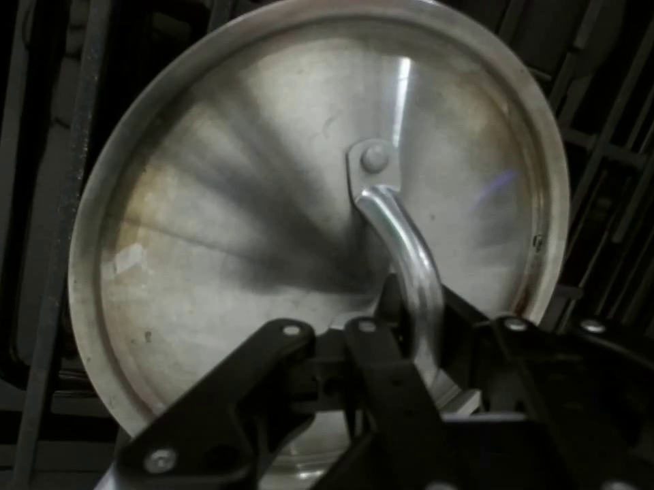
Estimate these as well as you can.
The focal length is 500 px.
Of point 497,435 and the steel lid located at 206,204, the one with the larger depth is the steel lid located at 206,204.
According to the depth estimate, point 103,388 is 169 mm from the camera.
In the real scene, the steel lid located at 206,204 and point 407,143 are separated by 72 mm, point to point.
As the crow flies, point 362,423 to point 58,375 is 241 mm.
